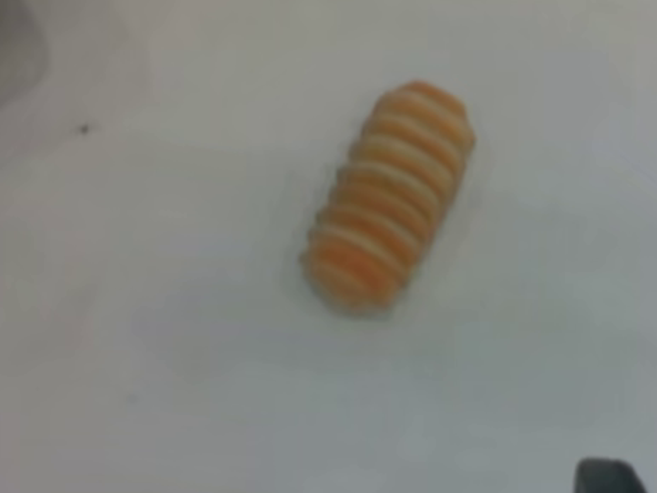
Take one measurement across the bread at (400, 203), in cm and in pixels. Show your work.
Physical span ≈ 6.3 cm
Edge pixels: (338, 174), (441, 223)
Span in pixels = √((441 - 338)² + (223 - 174)²) = 114 px
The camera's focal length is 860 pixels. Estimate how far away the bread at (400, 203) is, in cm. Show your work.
Distance from the camera = focal length · physical span / span in pixels = 860 · 6.3 / 114 = 47.5 cm
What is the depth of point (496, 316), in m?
0.482
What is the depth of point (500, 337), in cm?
47.6
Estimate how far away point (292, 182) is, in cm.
51.0
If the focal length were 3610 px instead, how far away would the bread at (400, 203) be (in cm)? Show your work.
Distance from the camera = focal length · physical span / span in pixels = 3610 · 6.3 / 114 = 199.5 cm
